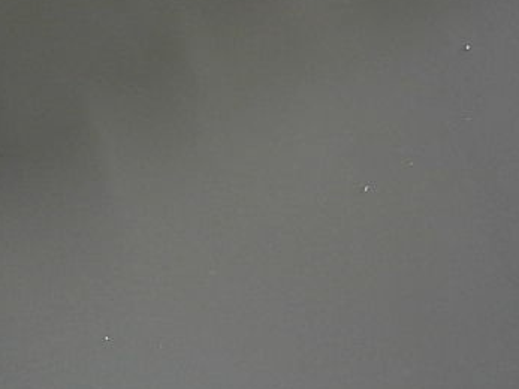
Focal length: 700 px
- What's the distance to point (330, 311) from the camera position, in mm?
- 375mm
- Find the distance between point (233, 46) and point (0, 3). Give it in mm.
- 134mm
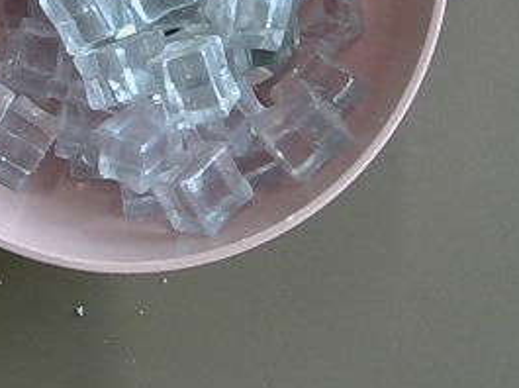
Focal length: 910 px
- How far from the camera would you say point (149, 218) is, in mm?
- 314mm
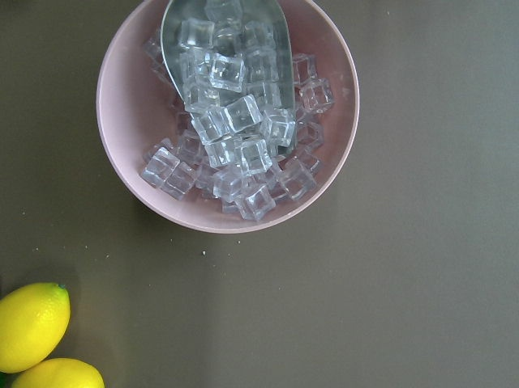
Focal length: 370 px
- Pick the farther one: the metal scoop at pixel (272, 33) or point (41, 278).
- Point (41, 278)
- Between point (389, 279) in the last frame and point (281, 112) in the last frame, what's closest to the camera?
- Point (281, 112) in the last frame
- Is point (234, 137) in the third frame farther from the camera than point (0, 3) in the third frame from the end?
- No
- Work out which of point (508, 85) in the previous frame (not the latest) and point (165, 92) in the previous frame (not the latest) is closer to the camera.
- Point (165, 92) in the previous frame (not the latest)
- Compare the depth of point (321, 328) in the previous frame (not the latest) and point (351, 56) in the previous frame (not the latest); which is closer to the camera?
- Point (351, 56) in the previous frame (not the latest)
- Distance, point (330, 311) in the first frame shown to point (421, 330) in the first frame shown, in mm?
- 48mm
